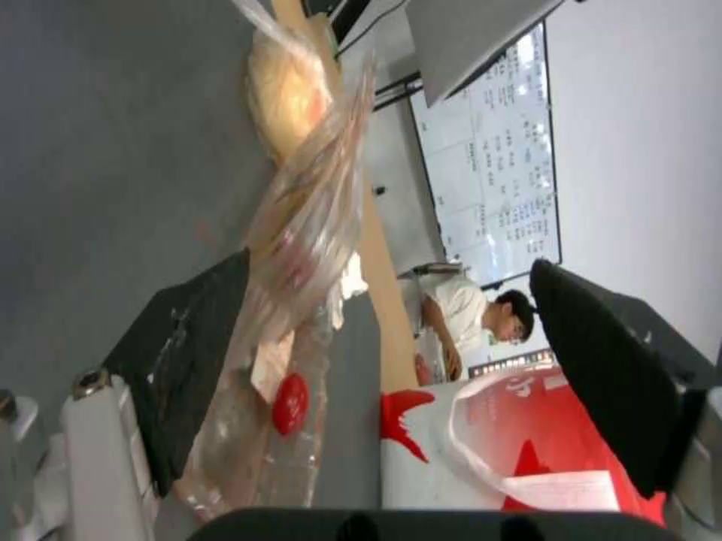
point <574, 162> to point <128, 306> depth separation	2.71 m
point <209, 174> distance to camera	0.24 m
dist point <674, 65> to point <209, 174>	3.37 m
point <532, 123> observed depth	2.80 m
point <674, 65> vs point <617, 194> nearer	Point <674, 65>
estimated depth of point <414, 152>	3.30 m
